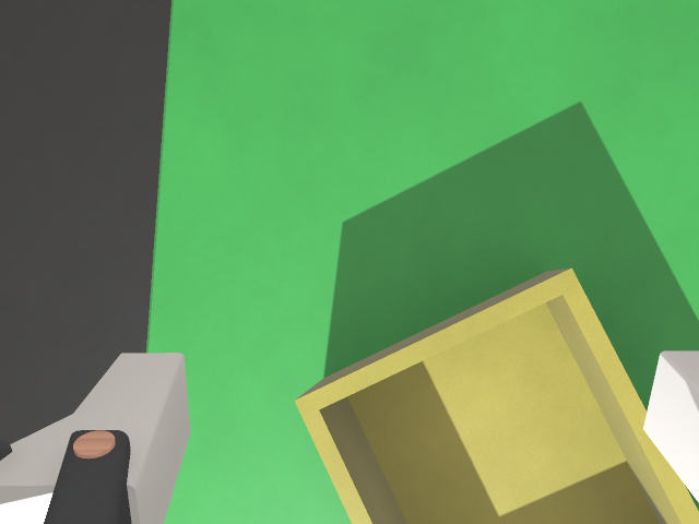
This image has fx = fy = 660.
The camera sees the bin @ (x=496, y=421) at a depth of 280 mm.
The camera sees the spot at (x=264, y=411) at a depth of 298 mm.
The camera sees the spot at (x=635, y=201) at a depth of 278 mm.
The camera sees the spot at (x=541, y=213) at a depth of 283 mm.
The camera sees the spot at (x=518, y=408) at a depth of 279 mm.
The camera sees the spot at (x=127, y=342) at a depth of 1226 mm.
